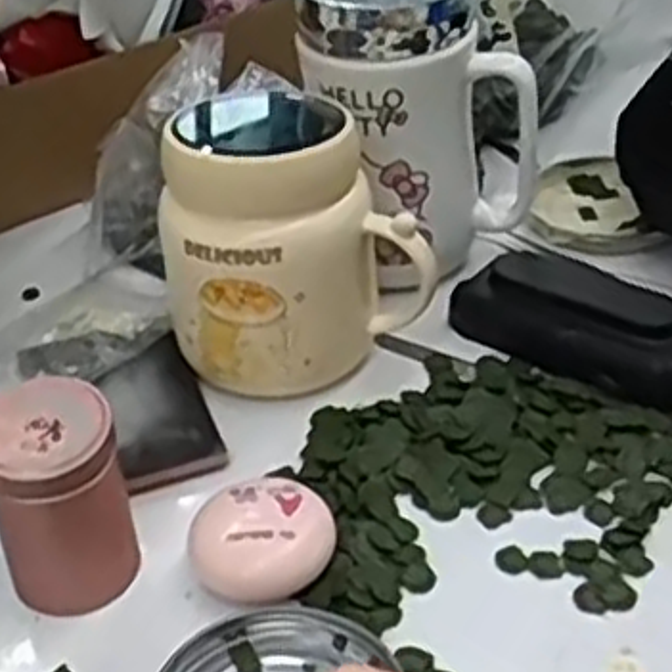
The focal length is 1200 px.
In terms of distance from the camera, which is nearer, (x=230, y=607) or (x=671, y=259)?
(x=230, y=607)

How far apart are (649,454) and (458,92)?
170 mm

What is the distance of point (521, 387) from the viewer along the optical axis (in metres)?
0.489

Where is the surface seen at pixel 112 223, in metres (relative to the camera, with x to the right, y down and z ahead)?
(-0.109, -0.055, 0.577)

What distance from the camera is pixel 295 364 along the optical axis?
0.476m

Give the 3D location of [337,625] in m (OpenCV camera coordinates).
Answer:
(0.000, 0.093, 0.394)

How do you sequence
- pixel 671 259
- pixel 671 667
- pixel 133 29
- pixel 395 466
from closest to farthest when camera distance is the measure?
pixel 671 667 → pixel 395 466 → pixel 671 259 → pixel 133 29

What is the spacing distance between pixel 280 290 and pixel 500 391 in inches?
4.01

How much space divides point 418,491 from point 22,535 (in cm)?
14.2

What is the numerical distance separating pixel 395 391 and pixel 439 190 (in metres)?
0.093

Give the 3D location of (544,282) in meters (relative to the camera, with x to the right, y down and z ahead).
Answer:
(0.087, -0.022, 0.501)

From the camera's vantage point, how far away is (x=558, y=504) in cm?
43.8

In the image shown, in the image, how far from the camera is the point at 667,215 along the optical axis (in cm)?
54.7

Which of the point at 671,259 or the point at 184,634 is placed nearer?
the point at 184,634

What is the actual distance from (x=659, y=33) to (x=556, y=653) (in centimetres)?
31.1

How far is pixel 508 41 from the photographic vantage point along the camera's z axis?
24.39 inches

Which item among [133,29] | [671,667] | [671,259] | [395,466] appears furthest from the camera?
[133,29]

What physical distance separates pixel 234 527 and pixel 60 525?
0.188ft

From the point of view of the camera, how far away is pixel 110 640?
413 millimetres

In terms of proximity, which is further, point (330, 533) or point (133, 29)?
point (133, 29)

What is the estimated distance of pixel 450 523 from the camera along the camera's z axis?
0.434 metres

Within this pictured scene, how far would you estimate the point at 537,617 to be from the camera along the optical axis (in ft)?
1.318

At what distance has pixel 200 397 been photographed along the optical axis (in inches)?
19.20
